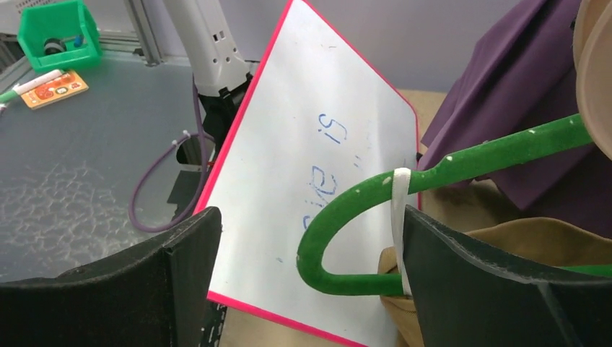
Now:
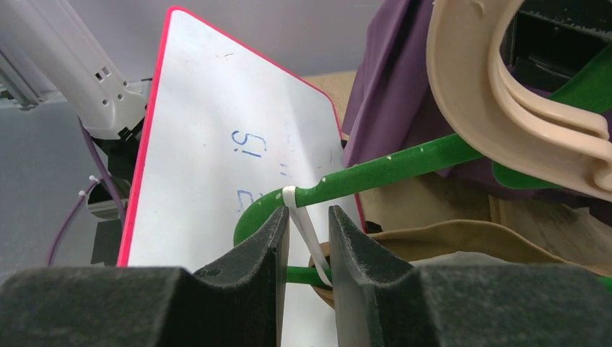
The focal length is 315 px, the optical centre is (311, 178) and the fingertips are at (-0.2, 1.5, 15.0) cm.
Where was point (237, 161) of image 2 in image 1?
[318, 140]
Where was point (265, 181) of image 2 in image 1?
[339, 166]
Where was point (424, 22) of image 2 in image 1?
[545, 38]
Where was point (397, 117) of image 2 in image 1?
[487, 132]
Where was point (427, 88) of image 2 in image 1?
[534, 104]
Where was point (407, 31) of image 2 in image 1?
[521, 47]
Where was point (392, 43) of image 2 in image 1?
[501, 57]
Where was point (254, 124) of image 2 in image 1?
[340, 113]
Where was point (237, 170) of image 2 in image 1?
[317, 148]
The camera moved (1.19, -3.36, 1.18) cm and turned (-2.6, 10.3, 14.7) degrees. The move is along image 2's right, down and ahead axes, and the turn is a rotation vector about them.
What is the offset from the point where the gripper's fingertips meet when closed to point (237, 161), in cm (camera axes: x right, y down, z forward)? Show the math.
Match in image 1: (318, 140)
Lens distortion: small
Without the rotation = (318, 140) rotated by (2.6, -10.3, -14.7) degrees = (249, 132)
Disparity in y = 132 - 161 = -29 px
Pixels from centre = 132 - 178 = -46 px
Depth = (focal length * move down - pixels from centre * move ahead) / disparity = (315 * (-3.36) - (-46) * 1.18) / (-29) = (-1058.4 - (-54.28)) / (-29) = -1004.12 / (-29) = 34.6 cm
Right of the camera = (x - centre x) * depth / focal length = (237 - 311) * 34.6 / 315 = -8.1 cm
Down from the camera = (y - centre y) * depth / focal length = (161 - 178) * 34.6 / 315 = -1.9 cm
From the fingertips = (right, down, depth) - fingertips = (-8.1, -1.9, 34.6) - (-0.2, 1.5, 15.0) = (-7.9, -3.4, 19.6) cm
Is that point where the fingertips would close? no
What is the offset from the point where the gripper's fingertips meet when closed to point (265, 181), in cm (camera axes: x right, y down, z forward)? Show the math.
Match in image 1: (339, 166)
Lens distortion: small
Without the rotation = (339, 166) rotated by (2.6, -10.3, -14.7) degrees = (277, 152)
Disparity in y = 152 - 181 = -29 px
Pixels from centre = 152 - 178 = -26 px
Depth = (focal length * move down - pixels from centre * move ahead) / disparity = (315 * (-3.36) - (-26) * 1.18) / (-29) = (-1058.4 - (-30.68)) / (-29) = -1027.72 / (-29) = 35.4 cm
Right of the camera ~ -5.3 cm
Down from the camera ~ 0.2 cm
From the fingertips = (right, down, depth) - fingertips = (-5.3, 0.2, 35.4) - (-0.2, 1.5, 15.0) = (-5.1, -1.3, 20.4) cm
Is that point where the fingertips would close? no
